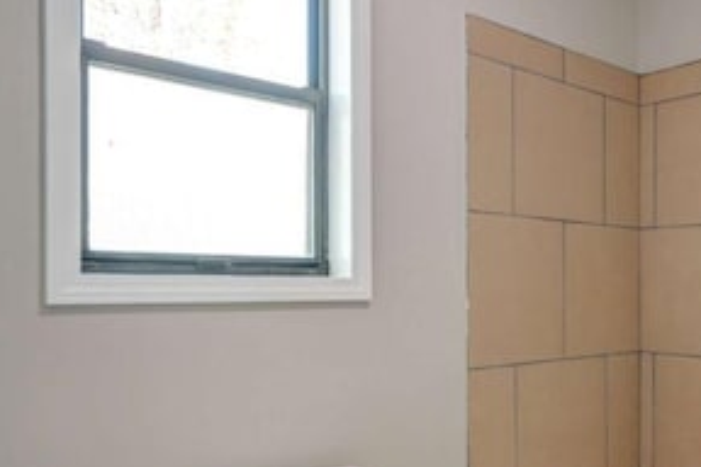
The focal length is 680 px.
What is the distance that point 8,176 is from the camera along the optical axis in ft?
4.75

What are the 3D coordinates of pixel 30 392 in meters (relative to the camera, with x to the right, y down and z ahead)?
(-0.58, 0.31, 1.43)

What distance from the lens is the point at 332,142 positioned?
1884 mm

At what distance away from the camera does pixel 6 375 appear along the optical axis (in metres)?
1.42

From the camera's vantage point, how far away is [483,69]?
6.86 feet

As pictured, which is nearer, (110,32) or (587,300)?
(110,32)

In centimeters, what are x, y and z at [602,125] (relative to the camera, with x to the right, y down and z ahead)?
(92, -40, 238)

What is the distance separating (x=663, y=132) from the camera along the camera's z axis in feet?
7.88

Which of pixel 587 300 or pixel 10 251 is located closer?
pixel 10 251

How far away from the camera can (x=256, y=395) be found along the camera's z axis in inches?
65.1

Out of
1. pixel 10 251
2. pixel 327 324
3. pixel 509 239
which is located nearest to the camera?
pixel 10 251

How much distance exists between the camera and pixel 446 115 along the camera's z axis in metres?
2.01

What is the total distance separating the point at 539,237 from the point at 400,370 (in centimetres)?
68

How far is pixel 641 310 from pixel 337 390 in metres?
1.33

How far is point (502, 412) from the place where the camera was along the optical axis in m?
2.05

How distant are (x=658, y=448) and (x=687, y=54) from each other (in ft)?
4.85

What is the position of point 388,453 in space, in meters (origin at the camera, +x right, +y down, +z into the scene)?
(0.11, 0.60, 1.83)

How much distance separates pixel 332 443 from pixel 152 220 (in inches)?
27.0

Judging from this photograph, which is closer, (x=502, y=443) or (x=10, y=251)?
(x=10, y=251)

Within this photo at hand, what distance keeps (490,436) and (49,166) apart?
1353 mm

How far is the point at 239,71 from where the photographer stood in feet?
6.00

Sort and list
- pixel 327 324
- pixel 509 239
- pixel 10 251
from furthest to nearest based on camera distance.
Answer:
pixel 509 239
pixel 327 324
pixel 10 251

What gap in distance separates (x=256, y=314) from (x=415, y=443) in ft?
1.95
